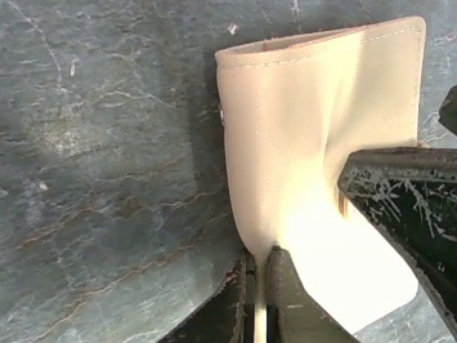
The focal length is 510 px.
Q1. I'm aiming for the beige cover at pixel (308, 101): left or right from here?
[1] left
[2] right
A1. 2

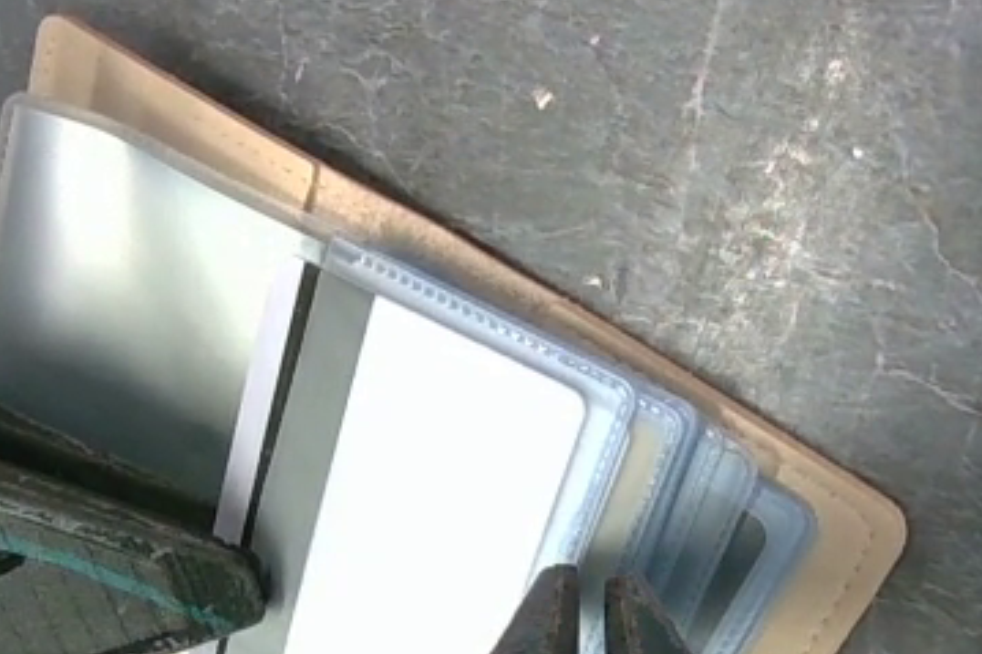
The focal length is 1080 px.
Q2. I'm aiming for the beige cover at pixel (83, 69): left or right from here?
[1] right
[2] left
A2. 2

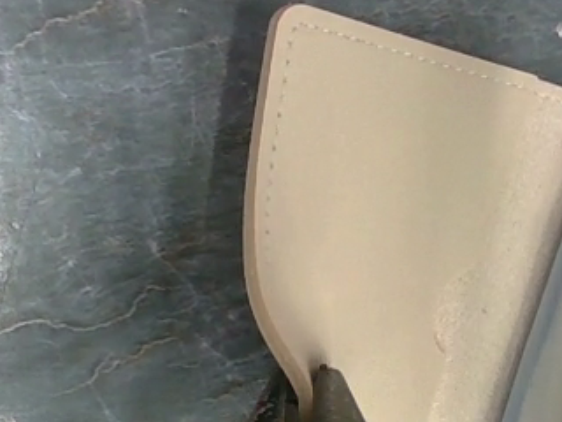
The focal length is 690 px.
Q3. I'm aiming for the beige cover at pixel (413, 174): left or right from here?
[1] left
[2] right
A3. 2

